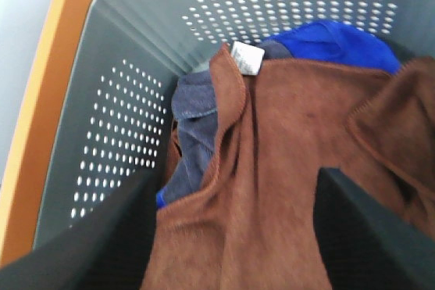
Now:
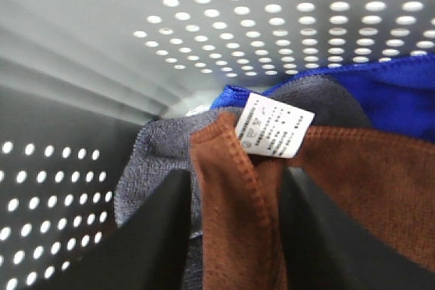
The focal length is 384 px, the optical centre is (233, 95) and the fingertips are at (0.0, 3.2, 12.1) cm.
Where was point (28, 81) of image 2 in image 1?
[135, 34]
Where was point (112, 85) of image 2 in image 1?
[168, 48]
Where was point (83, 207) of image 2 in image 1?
[154, 111]
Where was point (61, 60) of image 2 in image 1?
[149, 28]
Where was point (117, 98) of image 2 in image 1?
[170, 57]
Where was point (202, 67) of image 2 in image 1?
[212, 39]
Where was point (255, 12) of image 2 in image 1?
[234, 3]
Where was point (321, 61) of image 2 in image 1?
[270, 31]
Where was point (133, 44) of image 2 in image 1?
[181, 23]
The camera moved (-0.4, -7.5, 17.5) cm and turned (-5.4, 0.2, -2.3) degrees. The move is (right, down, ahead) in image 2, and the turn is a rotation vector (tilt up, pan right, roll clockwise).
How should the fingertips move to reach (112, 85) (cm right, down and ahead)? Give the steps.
Same point in image 1: (168, 48)
Lens distortion: small
Without the rotation = (168, 48) rotated by (5.4, -0.2, 2.3) degrees = (168, 8)
Shift in y = 8 - 85 = -77 px
Pixels from centre = 8 - 95 = -87 px
Depth = (focal length * move down - pixels from centre * move ahead) / shift = (384 * (-7.5) - (-87) * 17.5) / (-77) = (-2880 - (-1522.5)) / (-77) = -1357.5 / (-77) = 17.6 cm
Right of the camera = (x - centre x) * depth / focal length = (112 - 233) * 17.6 / 384 = -5.5 cm
Down from the camera = (y - centre y) * depth / focal length = (85 - 95) * 17.6 / 384 = -0.5 cm
Offset = (right, down, depth) - fingertips = (-5.5, -0.5, 17.6) - (0.0, 3.2, 12.1) = (-5.5, -3.7, 5.5) cm
Between the fingers? no
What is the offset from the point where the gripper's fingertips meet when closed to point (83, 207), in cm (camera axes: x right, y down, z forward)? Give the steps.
Same point in image 1: (154, 111)
Lens distortion: small
Without the rotation = (154, 111) rotated by (5.4, -0.2, 2.3) degrees = (153, 72)
Shift in y = 72 - 207 = -135 px
Pixels from centre = 72 - 95 = -23 px
Depth = (focal length * move down - pixels from centre * move ahead) / shift = (384 * (-7.5) - (-23) * 17.5) / (-135) = (-2880 - (-402.5)) / (-135) = -2477.5 / (-135) = 18.4 cm
Right of the camera = (x - centre x) * depth / focal length = (83 - 233) * 18.4 / 384 = -7.2 cm
Down from the camera = (y - centre y) * depth / focal length = (207 - 95) * 18.4 / 384 = 5.4 cm
Offset = (right, down, depth) - fingertips = (-7.2, 5.4, 18.4) - (0.0, 3.2, 12.1) = (-7.2, 2.2, 6.3) cm
Between the fingers? no
